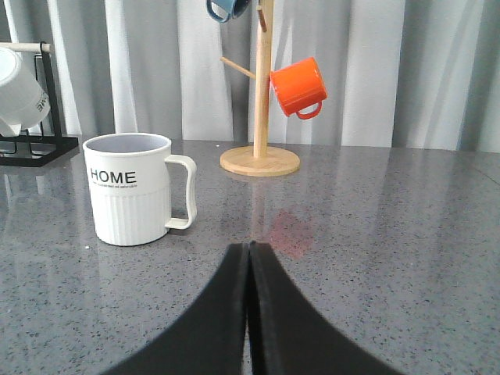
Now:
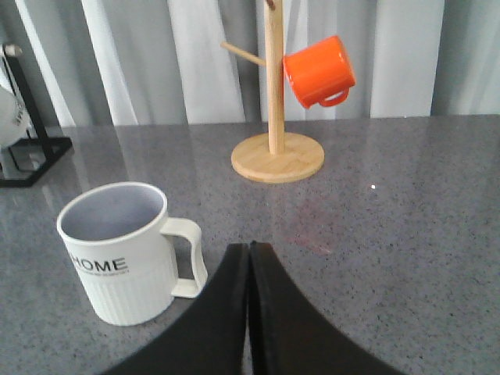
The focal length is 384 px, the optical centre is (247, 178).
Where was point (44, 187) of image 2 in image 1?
[51, 170]
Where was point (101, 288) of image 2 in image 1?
[111, 203]
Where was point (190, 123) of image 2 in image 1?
[184, 139]
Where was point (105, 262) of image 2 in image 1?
[119, 174]
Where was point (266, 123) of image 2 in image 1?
[251, 142]
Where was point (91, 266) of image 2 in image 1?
[106, 177]
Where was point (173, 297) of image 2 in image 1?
[166, 229]
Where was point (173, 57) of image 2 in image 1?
[177, 80]
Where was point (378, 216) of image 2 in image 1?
[342, 199]
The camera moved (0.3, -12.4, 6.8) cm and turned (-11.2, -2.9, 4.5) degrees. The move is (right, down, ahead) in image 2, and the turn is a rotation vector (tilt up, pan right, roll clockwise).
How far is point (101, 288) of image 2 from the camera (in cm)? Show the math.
Same point in image 1: (111, 203)
Lens distortion: small
With the camera's turn undone = (111, 203) rotated by (11.2, 2.9, -4.5) degrees = (131, 138)
Disparity in y = 138 - 288 = -150 px
Pixels from centre = 138 - 178 = -40 px
Depth = (focal length · move down - pixels from centre · move ahead) / disparity = (384 · (-12.4) - (-40) · 6.8) / (-150) = (-4761.6 - (-272)) / (-150) = -4489.6 / (-150) = 29.9 cm
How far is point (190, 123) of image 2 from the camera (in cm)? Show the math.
Same point in image 1: (184, 139)
Lens distortion: small
With the camera's turn undone = (184, 139) rotated by (11.2, 2.9, -4.5) degrees = (196, 66)
Disparity in y = 66 - 123 = -57 px
Pixels from centre = 66 - 178 = -112 px
Depth = (focal length · move down - pixels from centre · move ahead) / disparity = (384 · (-12.4) - (-112) · 6.8) / (-57) = (-4761.6 - (-761.6)) / (-57) = -4000 / (-57) = 70.2 cm
